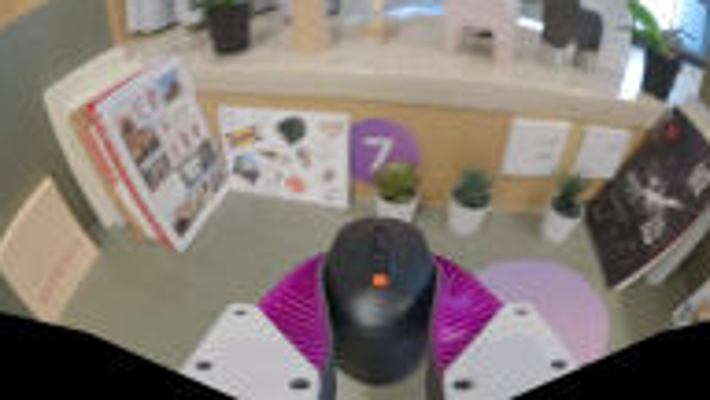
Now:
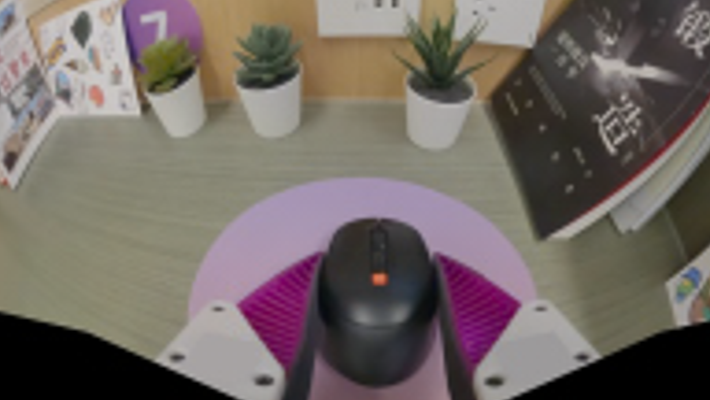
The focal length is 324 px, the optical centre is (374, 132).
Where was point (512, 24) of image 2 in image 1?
[605, 166]
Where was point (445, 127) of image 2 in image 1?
[564, 229]
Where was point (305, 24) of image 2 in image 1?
[493, 166]
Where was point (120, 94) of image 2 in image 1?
[327, 189]
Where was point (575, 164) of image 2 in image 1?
[629, 250]
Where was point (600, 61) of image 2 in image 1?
[648, 193]
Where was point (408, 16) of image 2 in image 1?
[554, 165]
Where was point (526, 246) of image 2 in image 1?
[603, 293]
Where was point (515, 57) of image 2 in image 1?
[602, 183]
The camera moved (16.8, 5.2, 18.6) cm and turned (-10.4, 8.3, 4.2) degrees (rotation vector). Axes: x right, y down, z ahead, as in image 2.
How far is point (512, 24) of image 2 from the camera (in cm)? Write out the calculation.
In image 1: (605, 166)
Lens distortion: too large to triangulate
Depth ≈ 27.3 cm
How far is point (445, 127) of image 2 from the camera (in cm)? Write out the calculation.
In image 1: (564, 229)
Lens distortion: too large to triangulate
Depth ≈ 26.7 cm
